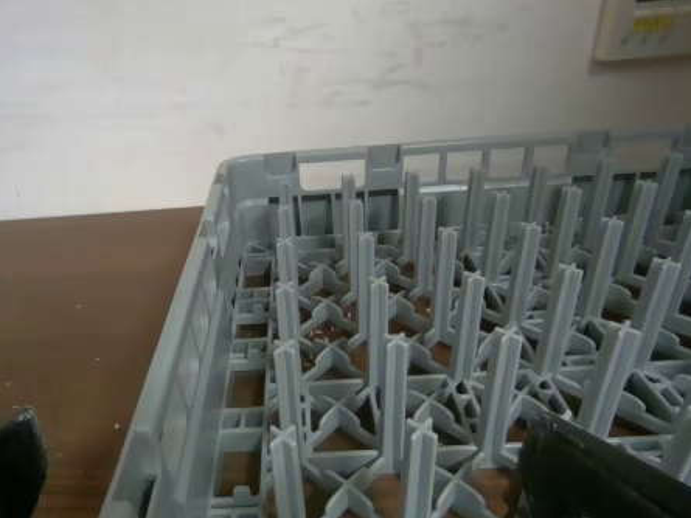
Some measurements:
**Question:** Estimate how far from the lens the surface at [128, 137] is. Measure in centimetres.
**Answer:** 56.5 centimetres

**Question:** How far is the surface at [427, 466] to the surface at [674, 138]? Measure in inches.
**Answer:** 17.2 inches

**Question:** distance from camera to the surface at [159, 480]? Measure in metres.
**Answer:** 0.190 metres

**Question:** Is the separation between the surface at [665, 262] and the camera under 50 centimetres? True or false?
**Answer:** True

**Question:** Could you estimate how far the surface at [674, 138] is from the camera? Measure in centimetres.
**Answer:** 49.3 centimetres

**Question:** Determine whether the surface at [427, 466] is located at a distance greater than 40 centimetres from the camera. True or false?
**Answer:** False

